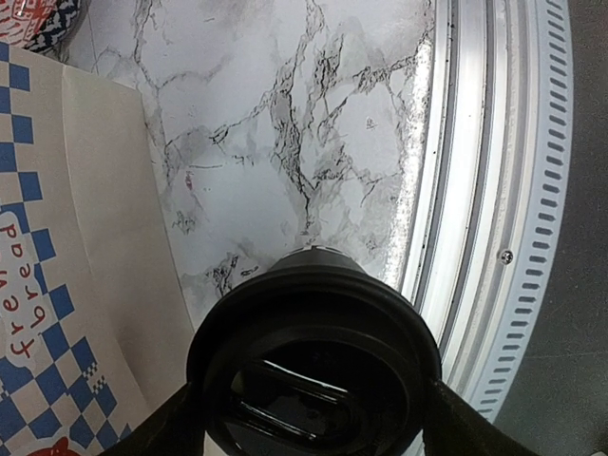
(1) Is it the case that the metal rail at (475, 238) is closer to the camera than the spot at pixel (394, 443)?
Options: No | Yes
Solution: No
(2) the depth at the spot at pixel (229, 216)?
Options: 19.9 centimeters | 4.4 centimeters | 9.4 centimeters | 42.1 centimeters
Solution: 19.9 centimeters
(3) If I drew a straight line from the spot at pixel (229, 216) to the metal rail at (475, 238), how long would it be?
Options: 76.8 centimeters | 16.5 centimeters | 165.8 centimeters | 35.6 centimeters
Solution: 16.5 centimeters
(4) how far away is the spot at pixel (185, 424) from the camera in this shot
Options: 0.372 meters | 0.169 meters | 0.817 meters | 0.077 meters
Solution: 0.077 meters
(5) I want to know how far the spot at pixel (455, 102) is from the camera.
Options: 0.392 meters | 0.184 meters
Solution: 0.184 meters
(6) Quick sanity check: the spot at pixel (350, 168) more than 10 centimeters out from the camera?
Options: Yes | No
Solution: Yes
